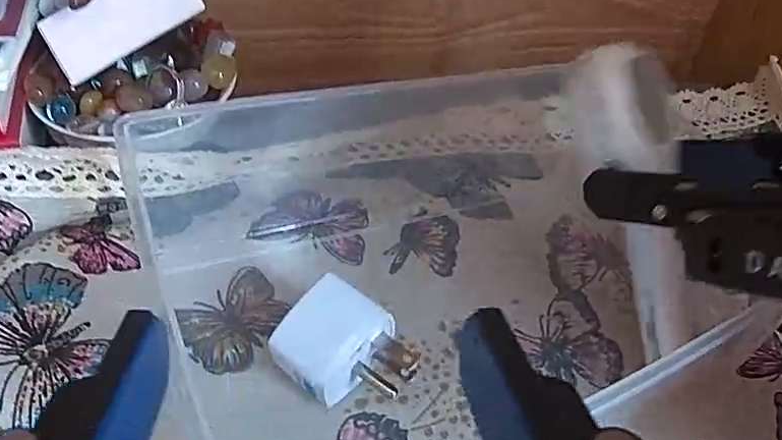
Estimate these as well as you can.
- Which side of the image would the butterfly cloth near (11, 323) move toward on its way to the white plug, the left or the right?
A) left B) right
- B
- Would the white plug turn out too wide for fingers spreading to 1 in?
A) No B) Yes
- B
